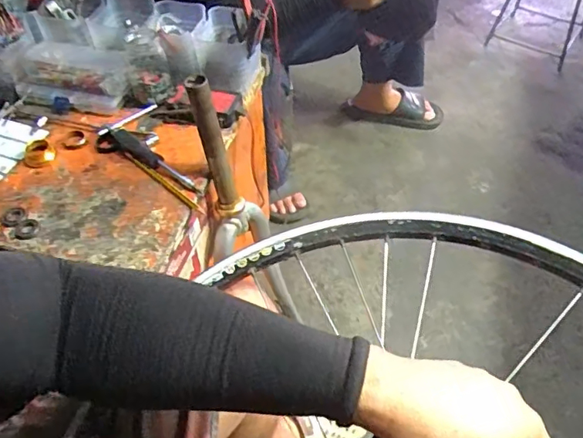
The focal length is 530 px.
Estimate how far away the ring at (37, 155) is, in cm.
75.9
